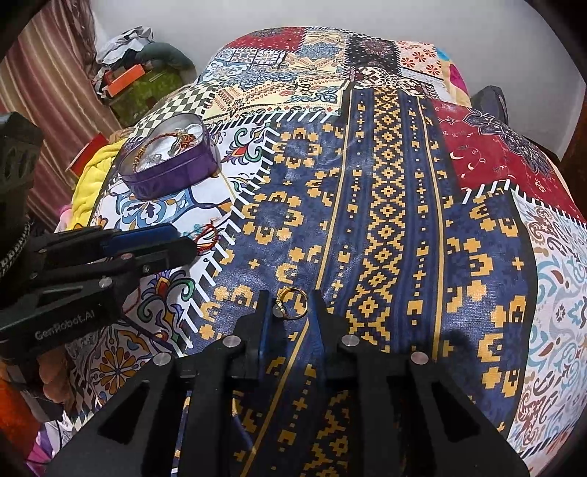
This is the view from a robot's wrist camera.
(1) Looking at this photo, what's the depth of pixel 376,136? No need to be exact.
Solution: 16 cm from the camera.
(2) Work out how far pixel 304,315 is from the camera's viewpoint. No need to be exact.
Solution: It's 12 cm away.
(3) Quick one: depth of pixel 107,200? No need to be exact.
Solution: Maybe 20 cm.
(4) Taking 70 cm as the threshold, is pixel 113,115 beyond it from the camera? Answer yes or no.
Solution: yes
